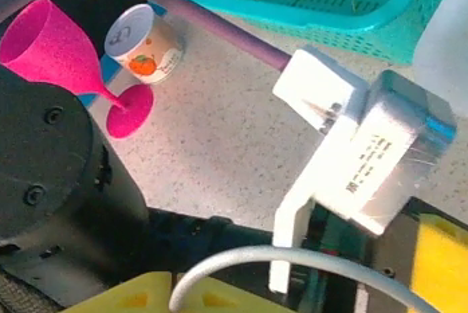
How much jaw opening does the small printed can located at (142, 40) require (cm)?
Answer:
~9.0 cm
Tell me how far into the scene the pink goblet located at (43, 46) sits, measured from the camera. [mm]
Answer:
~509 mm
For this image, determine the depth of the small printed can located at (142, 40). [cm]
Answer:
~58.2 cm
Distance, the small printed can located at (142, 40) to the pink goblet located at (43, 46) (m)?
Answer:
~0.119 m
